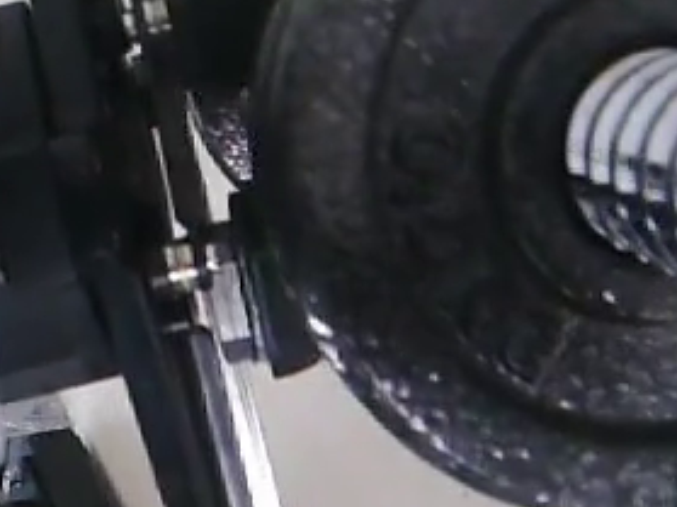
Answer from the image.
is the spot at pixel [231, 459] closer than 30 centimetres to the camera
yes
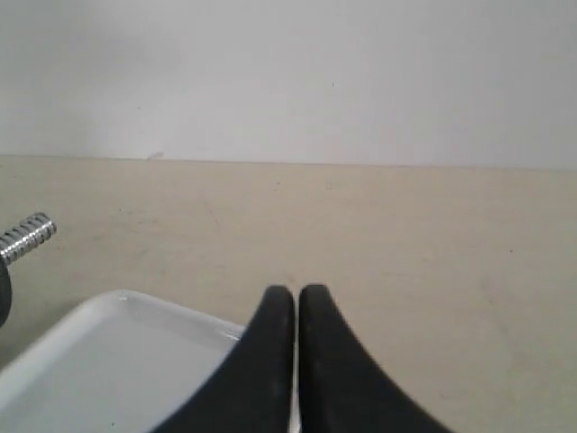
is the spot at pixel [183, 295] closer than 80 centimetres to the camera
yes
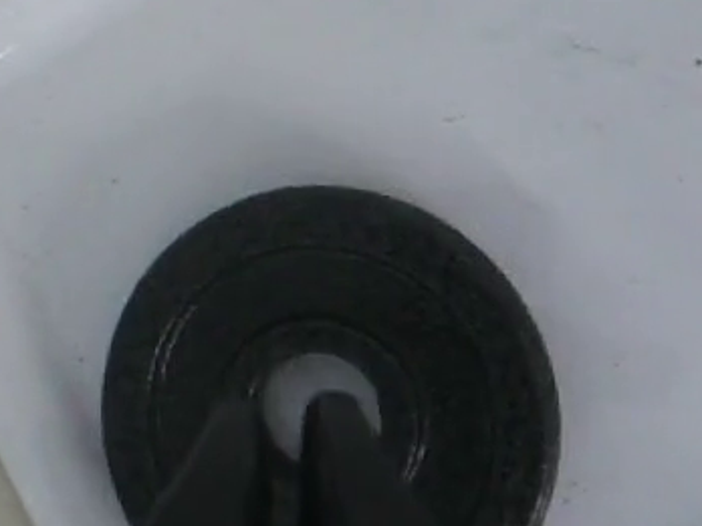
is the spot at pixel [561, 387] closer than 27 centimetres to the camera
yes
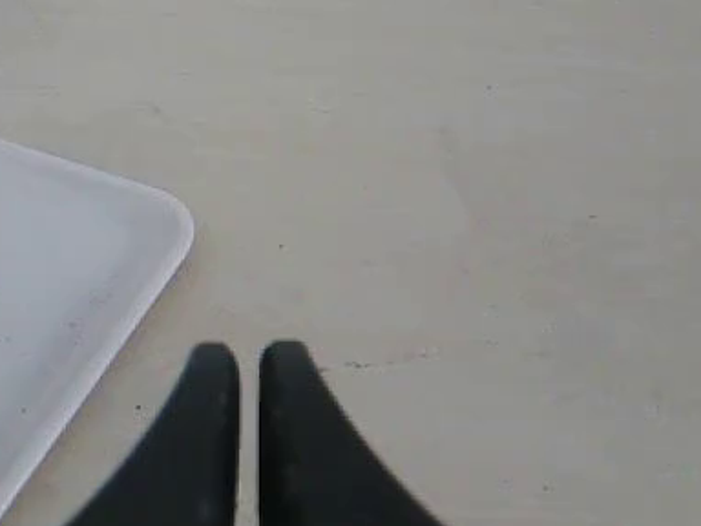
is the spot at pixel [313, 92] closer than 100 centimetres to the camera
yes
